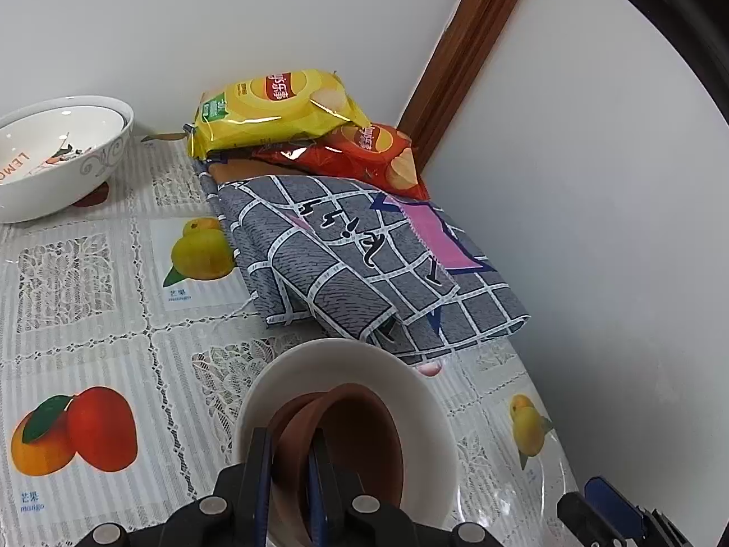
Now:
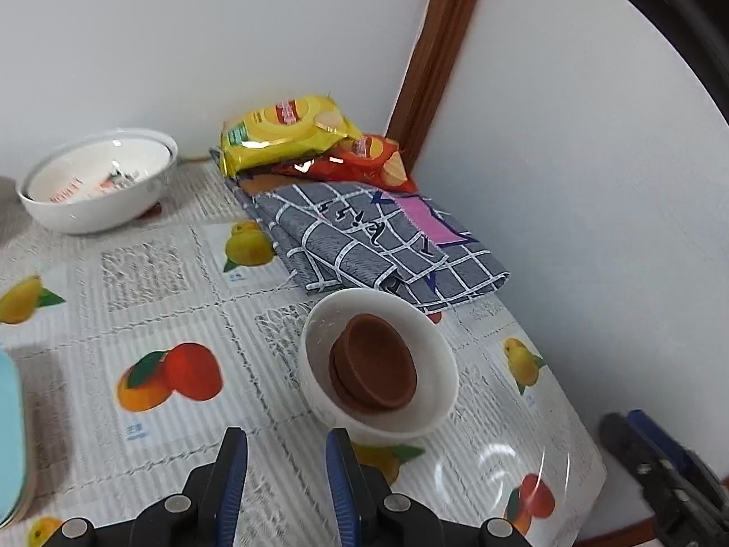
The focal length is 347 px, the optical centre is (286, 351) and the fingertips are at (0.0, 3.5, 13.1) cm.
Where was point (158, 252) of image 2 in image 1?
[87, 253]
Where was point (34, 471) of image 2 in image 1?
out of view
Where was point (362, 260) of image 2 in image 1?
[348, 295]
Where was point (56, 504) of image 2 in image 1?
out of view
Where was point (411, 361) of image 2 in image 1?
[399, 448]
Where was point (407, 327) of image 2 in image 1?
[398, 397]
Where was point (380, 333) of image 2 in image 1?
[359, 406]
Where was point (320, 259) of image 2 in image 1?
[289, 283]
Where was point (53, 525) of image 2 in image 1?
out of view
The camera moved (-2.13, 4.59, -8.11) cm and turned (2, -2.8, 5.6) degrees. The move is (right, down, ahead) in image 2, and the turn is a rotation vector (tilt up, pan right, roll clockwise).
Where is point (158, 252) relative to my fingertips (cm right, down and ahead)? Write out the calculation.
Match in image 1: (87, 253)
Lens distortion: too large to triangulate
Depth by eye ≈ 32.2 cm
Right of the camera ≈ -12.8 cm
Down from the camera ≈ -10.0 cm
Offset = (right, down, depth) - fingertips = (-12.8, -10.0, 32.2) - (0.0, 3.5, 13.1) = (-12.8, -13.5, 19.1) cm
Between the fingers? no
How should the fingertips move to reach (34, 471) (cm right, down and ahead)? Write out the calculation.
Match in image 1: out of view, so can't triangulate
Depth by eye ≈ 17.2 cm
Right of the camera ≈ -16.4 cm
Down from the camera ≈ 7.8 cm
Offset = (right, down, depth) - fingertips = (-16.4, 7.8, 17.2) - (0.0, 3.5, 13.1) = (-16.4, 4.3, 4.1) cm
Between the fingers? no
